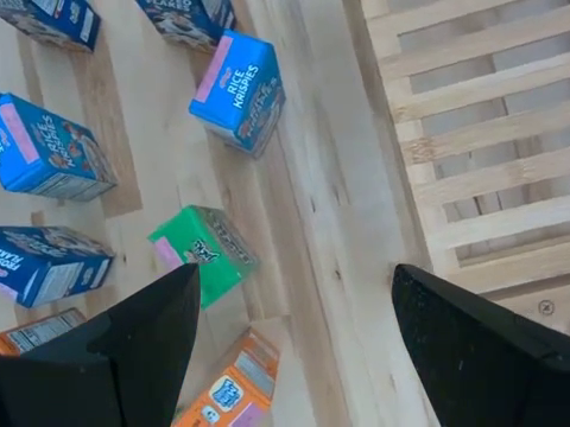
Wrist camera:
Prompt: Tell me how far into the scene the spot at pixel (126, 33) sits, measured from the camera. Roughly is fine.
Response: around 419mm

Prompt: is the spot at pixel (75, 24) more distant from the lens than the spot at pixel (411, 136)
Response: yes

Prompt: Ranking the spot at pixel (63, 295) and the spot at pixel (176, 325) by distance from the camera, which comes out farther?
Response: the spot at pixel (63, 295)

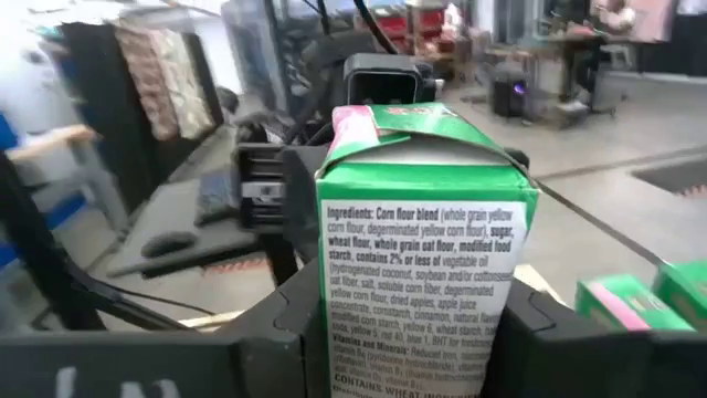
Prompt: Tell me how far into the scene the spot at pixel (50, 293) sits, measured from the camera. Roughly is fine.
Response: around 474mm

Prompt: is the spot at pixel (435, 290) more distant from the lens than the spot at pixel (108, 106)
Response: no

Prompt: Ranking the spot at pixel (646, 222) and the spot at pixel (83, 60) by distance from the camera, which comes out farther?
Response: the spot at pixel (83, 60)

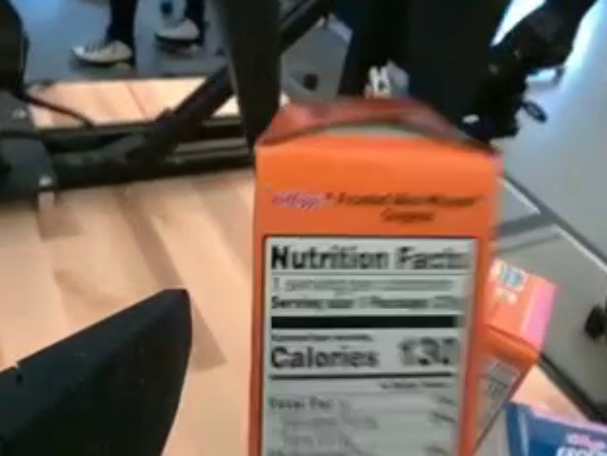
Prompt: Tell me how far into the scene the spot at pixel (187, 39) sits, measured from the camera. Roughly is fine.
Response: around 2355mm

Prompt: is the spot at pixel (103, 381) more distant from the lens than the spot at pixel (99, 239)
Response: no

Prompt: Ranking the spot at pixel (392, 63) and the spot at pixel (37, 270) by distance from the camera, which comes out farther?
Response: the spot at pixel (392, 63)

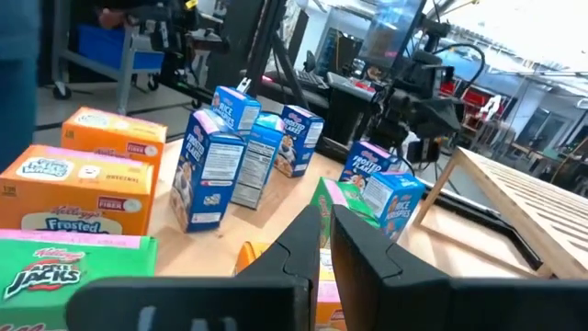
Prompt: Tell me how far into the scene the spot at pixel (527, 147) sits, measured from the camera. Roughly is fine.
Response: around 3875mm

Prompt: is the spot at pixel (78, 17) more distant from the lens than the spot at pixel (281, 170)
Response: yes

Prompt: Ranking the spot at pixel (49, 50) and the spot at pixel (493, 137) by distance from the camera, which comes out farther?
Response: the spot at pixel (493, 137)

